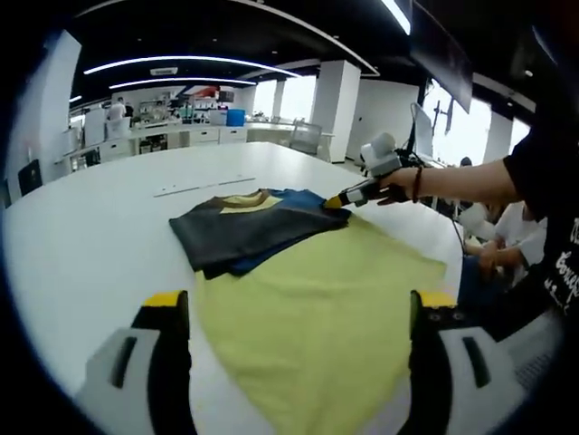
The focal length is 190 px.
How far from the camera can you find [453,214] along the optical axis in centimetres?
162.8

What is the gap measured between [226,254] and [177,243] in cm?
9.1

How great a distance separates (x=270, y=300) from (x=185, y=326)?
0.131m

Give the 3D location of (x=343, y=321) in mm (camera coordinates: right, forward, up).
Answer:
(51, 185, -120)

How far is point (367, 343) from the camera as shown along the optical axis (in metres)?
0.159

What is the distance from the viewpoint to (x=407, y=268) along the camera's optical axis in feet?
0.905

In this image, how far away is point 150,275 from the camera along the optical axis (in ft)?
0.601

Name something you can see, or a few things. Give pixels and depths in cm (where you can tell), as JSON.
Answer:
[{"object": "yellow template", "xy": [317, 299], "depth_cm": 21.0}, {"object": "white bench", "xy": [80, 236]}, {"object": "garment", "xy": [254, 231], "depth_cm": 30.2}]

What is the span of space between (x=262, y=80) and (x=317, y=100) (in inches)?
122.26

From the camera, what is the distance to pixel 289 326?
17.2 centimetres

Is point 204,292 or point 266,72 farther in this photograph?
point 266,72

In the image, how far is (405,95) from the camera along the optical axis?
344.9cm

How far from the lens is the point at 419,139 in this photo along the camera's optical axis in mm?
655

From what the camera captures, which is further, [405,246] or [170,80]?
[170,80]

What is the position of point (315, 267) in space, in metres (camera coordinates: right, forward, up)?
(0.025, 0.259, -0.075)

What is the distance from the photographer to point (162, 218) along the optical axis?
0.968 ft

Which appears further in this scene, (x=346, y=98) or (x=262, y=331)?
(x=346, y=98)

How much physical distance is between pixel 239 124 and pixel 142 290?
2693 millimetres
